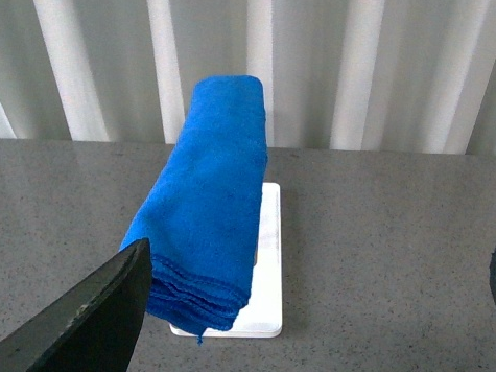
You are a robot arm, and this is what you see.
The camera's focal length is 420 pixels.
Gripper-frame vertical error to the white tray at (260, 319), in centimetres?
26.1 down
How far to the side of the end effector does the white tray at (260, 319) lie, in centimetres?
2.7 to the left
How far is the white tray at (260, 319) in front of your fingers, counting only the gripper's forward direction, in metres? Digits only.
0.201
